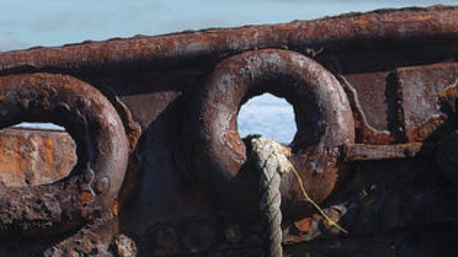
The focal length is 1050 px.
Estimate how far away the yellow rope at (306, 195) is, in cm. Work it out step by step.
Opposite edges: (286, 159), (346, 235)
True size: about 41.6 cm
Apparent size = sqrt((346 - 286)^2 + (235 - 159)^2) = 97 px
Depth = focal length * true size / apparent size = 1050 * 41.6 / 97 = 450.3 cm
